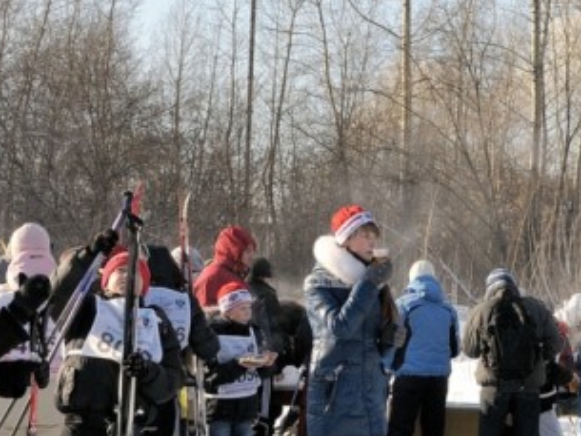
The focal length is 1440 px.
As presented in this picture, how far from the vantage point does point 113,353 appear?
6735 millimetres

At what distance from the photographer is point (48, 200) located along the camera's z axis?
106 feet

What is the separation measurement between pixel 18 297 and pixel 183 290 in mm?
2812

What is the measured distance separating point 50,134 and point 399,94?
8209 millimetres

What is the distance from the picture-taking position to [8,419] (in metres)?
7.54

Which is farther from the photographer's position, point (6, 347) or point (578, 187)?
point (578, 187)

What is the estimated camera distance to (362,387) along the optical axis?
278 inches

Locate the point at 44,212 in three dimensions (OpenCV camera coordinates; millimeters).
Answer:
(-5269, -117, 31929)

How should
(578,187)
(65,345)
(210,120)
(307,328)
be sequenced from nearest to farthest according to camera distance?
(65,345) < (307,328) < (578,187) < (210,120)

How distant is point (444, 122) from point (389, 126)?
6.19 ft

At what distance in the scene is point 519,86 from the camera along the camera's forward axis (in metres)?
28.8

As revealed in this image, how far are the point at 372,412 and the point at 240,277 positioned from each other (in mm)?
3535

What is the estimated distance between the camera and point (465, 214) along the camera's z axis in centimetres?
2825

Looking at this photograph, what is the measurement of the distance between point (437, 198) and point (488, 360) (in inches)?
715

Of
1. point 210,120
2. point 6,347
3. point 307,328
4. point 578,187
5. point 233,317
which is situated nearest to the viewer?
point 6,347

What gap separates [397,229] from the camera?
1131 inches

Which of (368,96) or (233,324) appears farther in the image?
(368,96)

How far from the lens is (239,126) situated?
1408 inches

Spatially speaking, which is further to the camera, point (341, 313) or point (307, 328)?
point (307, 328)

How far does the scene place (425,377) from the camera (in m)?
11.2

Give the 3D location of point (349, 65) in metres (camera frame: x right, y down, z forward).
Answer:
(1.37, -3.52, 33.47)

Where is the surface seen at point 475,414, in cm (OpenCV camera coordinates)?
(156, 167, 1216)

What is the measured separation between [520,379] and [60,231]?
73.1 ft
